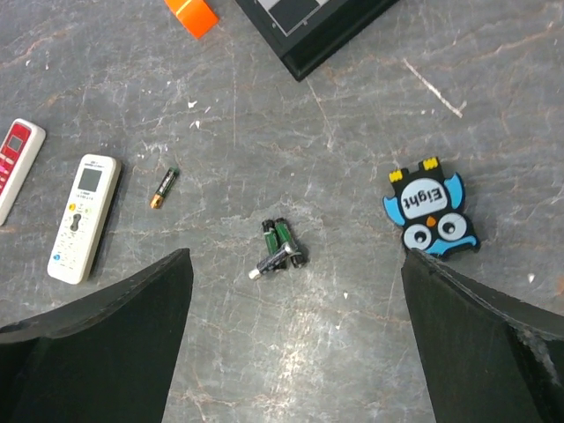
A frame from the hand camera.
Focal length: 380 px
> In the actual world, the spot at (531,21) is how far from the spot at (261,154), in meters? Round it. Tell me briefly.
I get 0.23 m.
> Depth-wise, the spot at (508,68) or the spot at (224,160): which comes first? Tell me briefly.
The spot at (508,68) is closest.
> Farther one, the spot at (531,21) or the spot at (176,92)? Tell me briefly.
The spot at (176,92) lies farther out.
> distance from the spot at (224,160) to the spot at (508,68), in meters? Round it. Tell me briefly.
Best guess: 0.24 m.
> I need to know if the spot at (215,254) is closer than 0.14 m to the camera. Yes or no?
no
> What's the camera's distance to the spot at (366,182), in meters? Round it. Tell me briefly.
0.29 m.
> Let me know the depth of the spot at (261,154). I need it in meters. Round it. Tell me briefly.
0.34 m, roughly.
> how far is it the spot at (176,92) to the spot at (366,182)
I need it in meters. Round it. Tell me briefly.
They're about 0.23 m apart.
